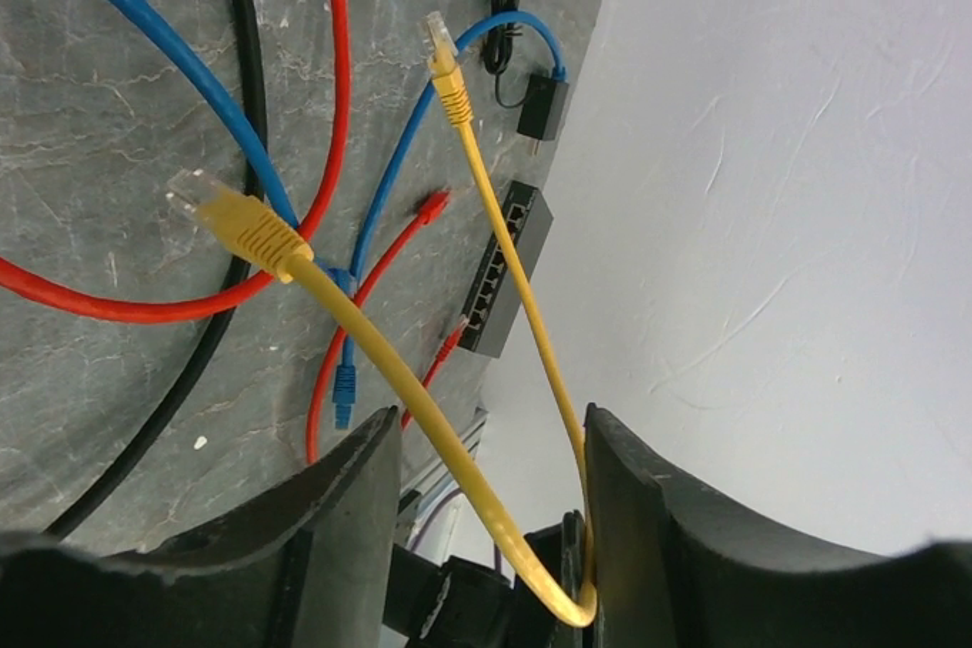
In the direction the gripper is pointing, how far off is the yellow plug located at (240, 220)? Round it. Something like 4 cm.
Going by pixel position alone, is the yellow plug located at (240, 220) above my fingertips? Yes.
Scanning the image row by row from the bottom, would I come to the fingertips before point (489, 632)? No.
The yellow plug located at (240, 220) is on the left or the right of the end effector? I'm going with left.
